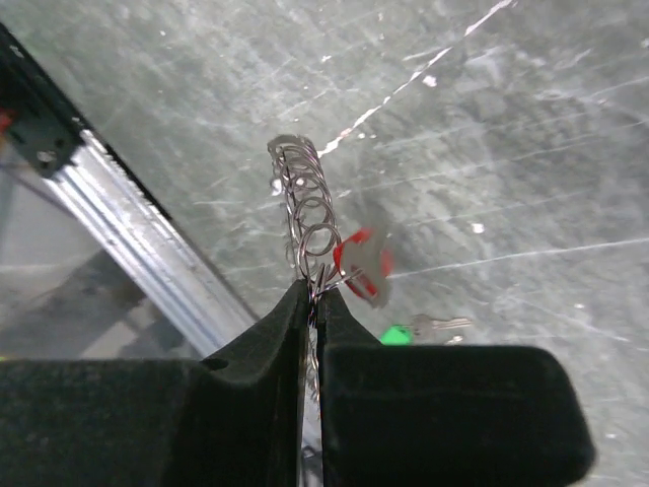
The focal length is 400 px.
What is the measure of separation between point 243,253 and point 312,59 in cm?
18.1

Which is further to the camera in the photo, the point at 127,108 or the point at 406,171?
the point at 127,108

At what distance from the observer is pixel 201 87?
318mm

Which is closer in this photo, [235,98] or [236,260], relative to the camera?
[235,98]

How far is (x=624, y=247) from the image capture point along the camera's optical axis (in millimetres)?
276

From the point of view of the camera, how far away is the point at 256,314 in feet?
1.32

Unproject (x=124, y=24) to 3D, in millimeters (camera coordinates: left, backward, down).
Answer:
(166, -315, -172)

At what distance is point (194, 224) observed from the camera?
1.239 feet

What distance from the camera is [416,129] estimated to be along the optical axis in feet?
0.93

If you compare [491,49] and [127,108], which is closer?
[491,49]

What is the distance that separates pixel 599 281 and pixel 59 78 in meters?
0.48

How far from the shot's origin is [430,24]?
0.25 m

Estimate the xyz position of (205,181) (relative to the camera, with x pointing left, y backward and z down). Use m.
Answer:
(0.112, -0.354, -0.053)

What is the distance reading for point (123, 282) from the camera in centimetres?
45.0

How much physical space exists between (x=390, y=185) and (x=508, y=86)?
0.336 ft

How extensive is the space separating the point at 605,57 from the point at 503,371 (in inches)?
10.89

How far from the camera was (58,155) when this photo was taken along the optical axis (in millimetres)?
379
